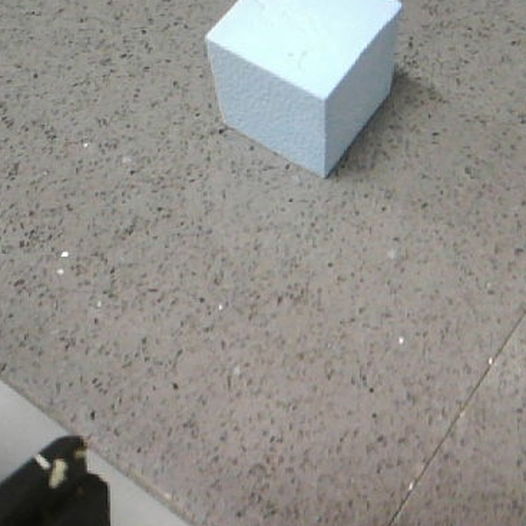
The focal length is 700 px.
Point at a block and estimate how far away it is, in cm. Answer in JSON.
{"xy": [300, 50], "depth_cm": 28.5}
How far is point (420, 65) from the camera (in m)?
0.356
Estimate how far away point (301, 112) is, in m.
0.294
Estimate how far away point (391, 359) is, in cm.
29.7
